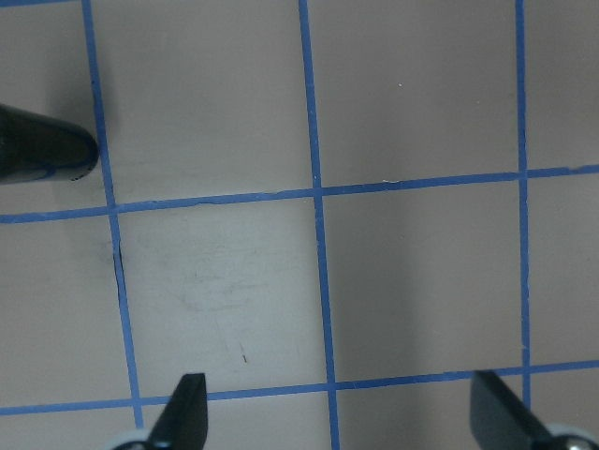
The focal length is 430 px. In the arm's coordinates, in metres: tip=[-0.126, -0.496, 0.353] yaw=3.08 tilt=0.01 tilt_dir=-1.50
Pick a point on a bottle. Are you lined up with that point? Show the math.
Bottle: at (42, 147)
Going straight down, the gripper lands at: (313, 245)
Offset right in the image ≈ -0.247 m
Offset up in the image ≈ 0.108 m
Image right, in the arm's axes = (cos(yaw), sin(yaw)) = (cos(3.08), sin(3.08)) = (-0.998, 0.062)
Image up, in the arm's axes = (-sin(yaw), cos(yaw)) = (-0.062, -0.998)
Move = offset right × image right + offset up × image up = -0.247 × (-0.998, 0.062) + 0.108 × (-0.062, -0.998) = (0.240, -0.123) m
Target = tip + move = (-0.126, -0.496) + (0.240, -0.123) = (0.114, -0.619) m
Distance to move = √(0.240² + (-0.123)²) = 0.270 m
Lined up (within 0.02 m)? 0.270 ≥ 0.02, so no
